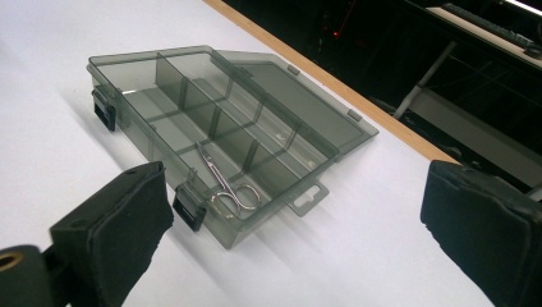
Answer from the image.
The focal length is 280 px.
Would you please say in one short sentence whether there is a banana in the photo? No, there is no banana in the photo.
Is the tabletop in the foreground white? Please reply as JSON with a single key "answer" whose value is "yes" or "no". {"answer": "yes"}
From this vantage point, how far off is the spot at (201,128)? In millimetres, please. Just the number. 273
Identify whichever of the scissors located at (226,186) and the black latch located at (191,211) lies farther from the camera. scissors
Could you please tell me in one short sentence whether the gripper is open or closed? The gripper is open.
